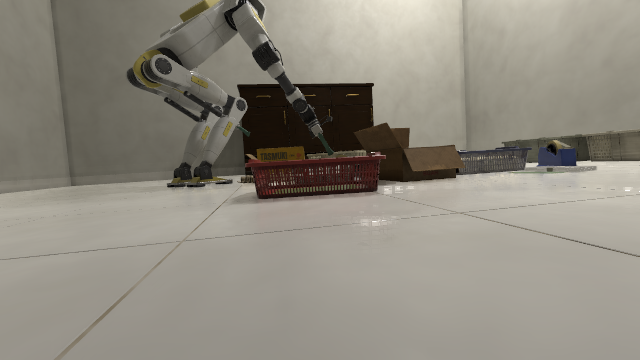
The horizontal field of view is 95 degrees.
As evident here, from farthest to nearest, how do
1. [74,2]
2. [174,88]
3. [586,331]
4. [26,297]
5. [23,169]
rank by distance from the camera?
1. [74,2]
2. [23,169]
3. [174,88]
4. [26,297]
5. [586,331]

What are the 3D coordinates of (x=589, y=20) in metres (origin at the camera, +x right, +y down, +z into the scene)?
(2.115, -1.252, 2.308)

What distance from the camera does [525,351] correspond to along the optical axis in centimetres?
13.3

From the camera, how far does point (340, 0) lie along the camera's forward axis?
133.55 inches

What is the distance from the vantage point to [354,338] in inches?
5.91

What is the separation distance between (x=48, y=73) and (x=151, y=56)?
2217mm

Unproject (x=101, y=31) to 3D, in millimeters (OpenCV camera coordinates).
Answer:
(-2191, -1489, 2949)

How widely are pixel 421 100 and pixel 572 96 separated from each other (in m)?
1.483

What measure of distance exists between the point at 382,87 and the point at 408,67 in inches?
16.61

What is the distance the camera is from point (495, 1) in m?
3.183

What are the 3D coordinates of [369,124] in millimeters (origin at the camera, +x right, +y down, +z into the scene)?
(508, -569, 3018)

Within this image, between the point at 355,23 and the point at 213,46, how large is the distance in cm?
242.3

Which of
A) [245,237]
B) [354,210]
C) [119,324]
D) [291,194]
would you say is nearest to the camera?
[119,324]

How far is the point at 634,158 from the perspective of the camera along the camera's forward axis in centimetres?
148.6

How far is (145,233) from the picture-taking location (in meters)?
0.440

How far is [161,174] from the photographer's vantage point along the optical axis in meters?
3.111

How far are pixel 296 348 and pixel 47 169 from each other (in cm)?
351.3

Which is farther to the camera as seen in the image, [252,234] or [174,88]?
[174,88]

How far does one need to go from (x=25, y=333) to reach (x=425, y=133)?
3.865 metres

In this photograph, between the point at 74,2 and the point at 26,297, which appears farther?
the point at 74,2

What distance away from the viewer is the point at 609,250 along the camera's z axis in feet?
0.831

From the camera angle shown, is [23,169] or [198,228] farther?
[23,169]

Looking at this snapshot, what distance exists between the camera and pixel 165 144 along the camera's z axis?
122.52 inches
